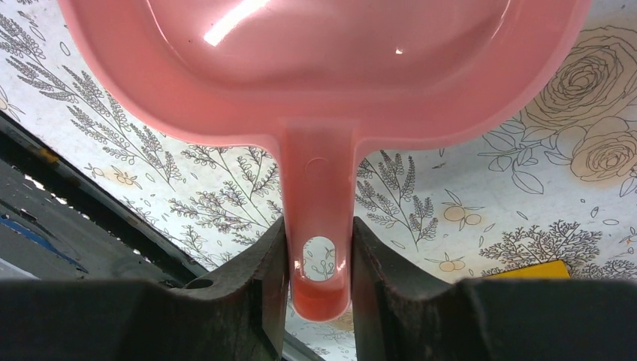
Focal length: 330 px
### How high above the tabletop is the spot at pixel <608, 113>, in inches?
0.0

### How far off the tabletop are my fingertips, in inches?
1.0

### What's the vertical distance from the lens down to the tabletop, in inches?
4.8

